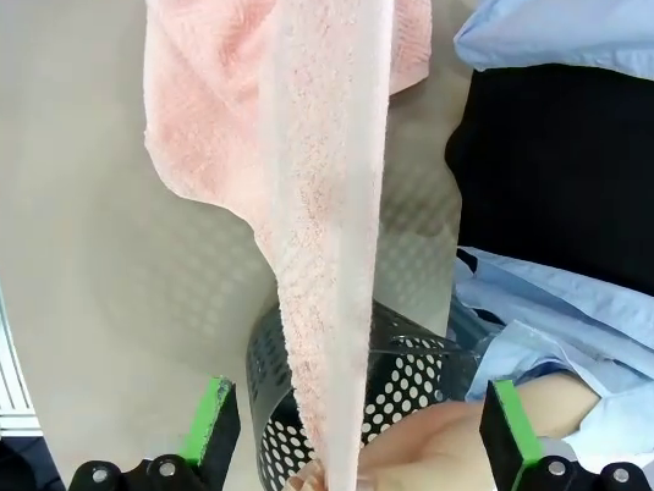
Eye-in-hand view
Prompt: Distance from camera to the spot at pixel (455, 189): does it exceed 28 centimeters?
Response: Yes.

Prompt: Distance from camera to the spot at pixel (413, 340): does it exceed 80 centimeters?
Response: No.

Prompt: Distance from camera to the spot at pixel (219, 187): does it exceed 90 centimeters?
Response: No.

